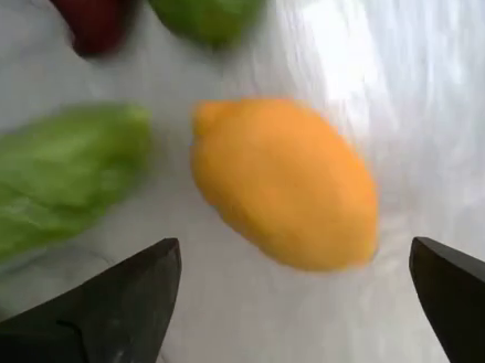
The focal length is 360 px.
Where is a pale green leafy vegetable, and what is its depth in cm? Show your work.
Pixel: (17, 192)
Opposite edges: (2, 135), (45, 244)
Apparent size = sqrt((45 - 2)^2 + (244 - 135)^2) = 117 px
True size ≈ 4.3 cm
Distance = focal length * true size / apparent size = 360 * 4.3 / 117 = 13.2 cm
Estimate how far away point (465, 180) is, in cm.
16.5
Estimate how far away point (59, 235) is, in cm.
13.7
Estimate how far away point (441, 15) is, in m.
0.152
